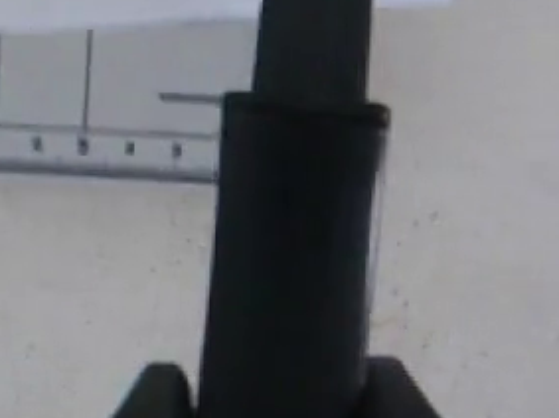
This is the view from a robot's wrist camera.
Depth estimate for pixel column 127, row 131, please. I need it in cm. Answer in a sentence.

The range from the camera to pixel column 127, row 131 is 20.9 centimeters.

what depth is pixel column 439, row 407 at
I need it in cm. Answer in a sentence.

In this image, the depth of pixel column 439, row 407 is roughly 23.9 centimeters.

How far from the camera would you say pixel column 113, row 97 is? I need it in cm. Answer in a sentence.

From the look of it, pixel column 113, row 97 is 20.9 centimeters from the camera.

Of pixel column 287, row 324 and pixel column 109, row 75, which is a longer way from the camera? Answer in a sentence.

Ranking pixel column 287, row 324 and pixel column 109, row 75 by depth, the farther comes out as pixel column 109, row 75.

